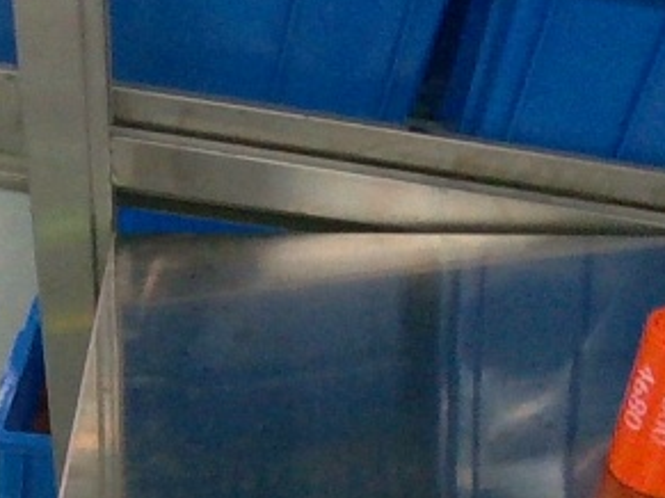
[request] what is distance of the point at (252,220) to the camera
In inches, please. Round it.
[reply] Roughly 31 inches.
[request] How far does the point at (1,119) sit from the point at (202,241), in inches? Round it.
[reply] Roughly 8 inches.
[request] depth from camera for the point at (222,485)
In inches, please. Round it.
[reply] Roughly 17 inches.
[request] Give an estimate of the distance between the point at (252,220) and the point at (387,46). In inches, please. Round it.
[reply] Roughly 8 inches.
